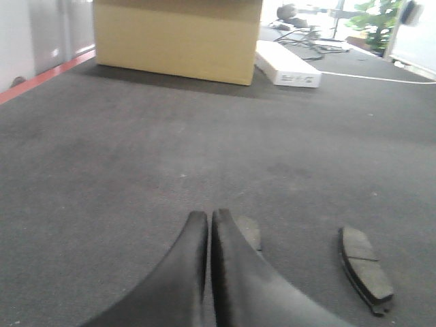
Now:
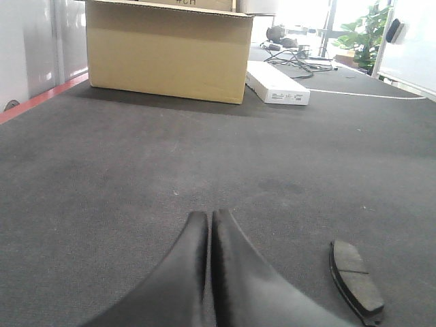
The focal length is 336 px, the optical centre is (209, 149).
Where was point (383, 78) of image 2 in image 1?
[396, 61]
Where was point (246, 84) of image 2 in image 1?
[256, 64]
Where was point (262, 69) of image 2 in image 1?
[272, 49]
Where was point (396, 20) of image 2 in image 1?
[411, 1]
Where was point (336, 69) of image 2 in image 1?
[347, 50]
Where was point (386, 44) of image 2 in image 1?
[400, 26]
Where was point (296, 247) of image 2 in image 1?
[304, 232]
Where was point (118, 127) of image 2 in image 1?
[125, 107]
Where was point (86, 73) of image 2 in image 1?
[94, 50]
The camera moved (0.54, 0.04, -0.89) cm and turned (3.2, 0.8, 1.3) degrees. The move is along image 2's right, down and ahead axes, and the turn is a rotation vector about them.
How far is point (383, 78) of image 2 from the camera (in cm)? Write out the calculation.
In image 1: (396, 61)
Lens distortion: small
Without the rotation = (396, 61) rotated by (-3.2, -0.8, -1.3) degrees = (386, 77)
Parallax in x = 386 - 383 = 3 px, too small to triangulate
Estimated depth: about 175.8 cm
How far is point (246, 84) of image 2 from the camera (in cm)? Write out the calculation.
In image 1: (256, 64)
Lens distortion: small
Without the rotation = (256, 64) rotated by (-3.2, -0.8, -1.3) degrees = (249, 83)
Parallax in x = 249 - 246 = 3 px, too small to triangulate
Estimated depth: about 125.9 cm
